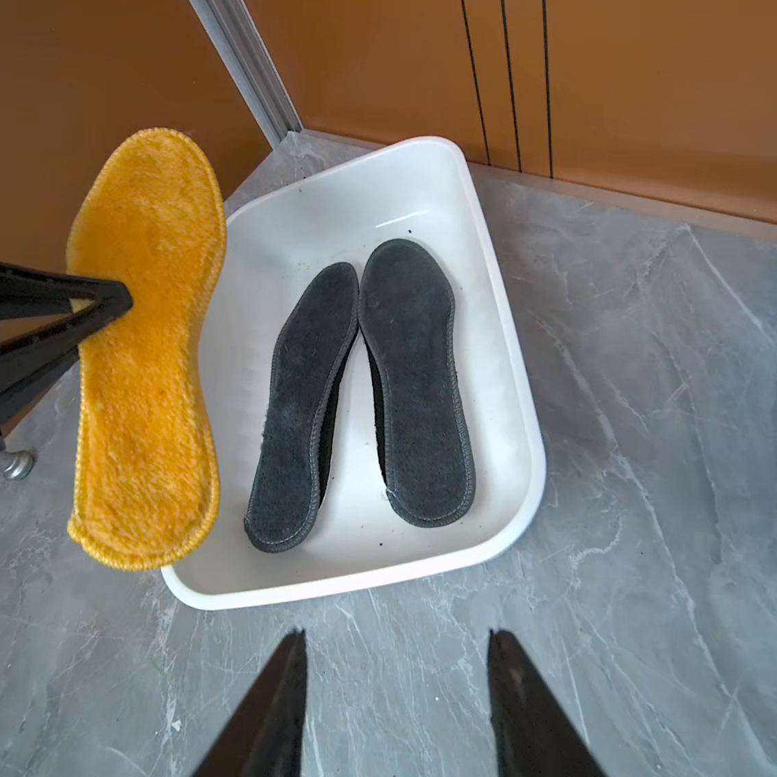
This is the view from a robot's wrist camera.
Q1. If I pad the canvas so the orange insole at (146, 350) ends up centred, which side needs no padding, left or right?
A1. right

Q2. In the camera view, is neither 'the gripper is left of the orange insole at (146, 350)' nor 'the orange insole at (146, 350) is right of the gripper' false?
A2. no

